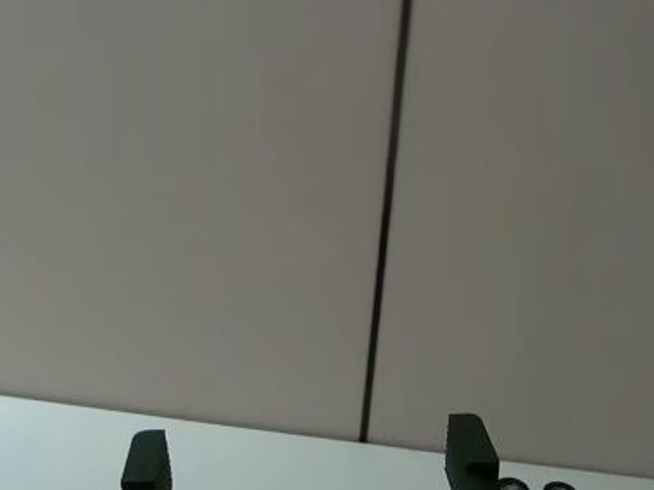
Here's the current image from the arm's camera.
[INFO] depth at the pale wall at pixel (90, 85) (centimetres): 29.5
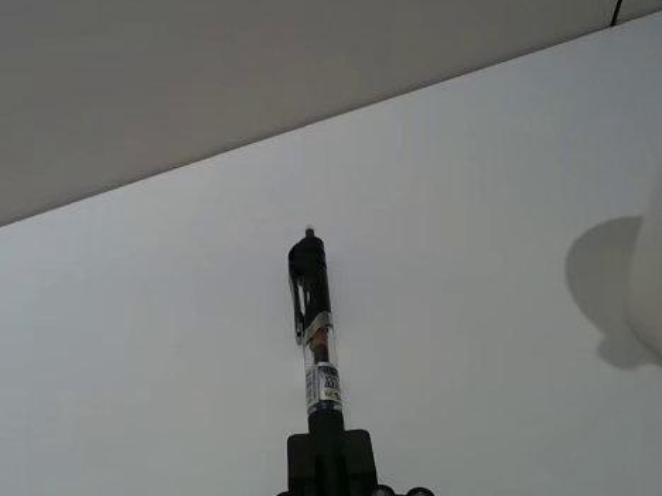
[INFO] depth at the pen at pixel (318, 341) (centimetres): 19.4
